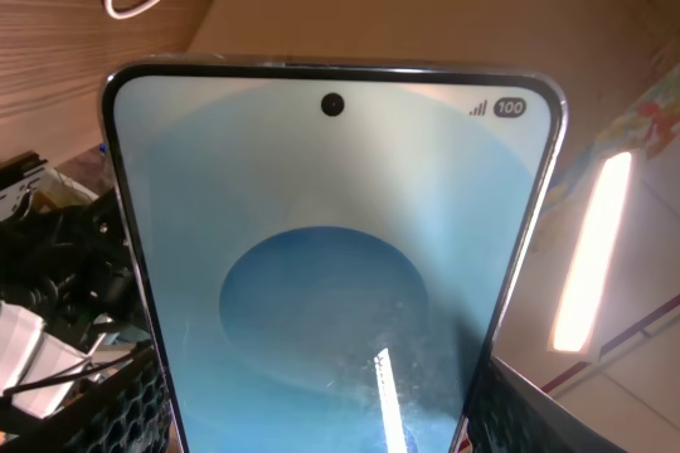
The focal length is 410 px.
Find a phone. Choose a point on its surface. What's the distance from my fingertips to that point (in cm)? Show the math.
Where the fingertips would meet: at (317, 372), depth ≈ 9.5 cm
Phone: at (330, 184), depth ≈ 6.8 cm
Ahead = object depth - fingertip depth = 6.8 - 9.5 = -2.7 cm
Right of the fingertips ≈ 0.2 cm
Down from the fingertips ≈ -4.1 cm
Distance = √(ahead² + right² + down²) = √((-2.7)² + 0.2² + (-4.1)²) = 4.9 cm
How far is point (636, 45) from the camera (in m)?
0.733
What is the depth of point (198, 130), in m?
0.064
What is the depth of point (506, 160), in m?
0.066
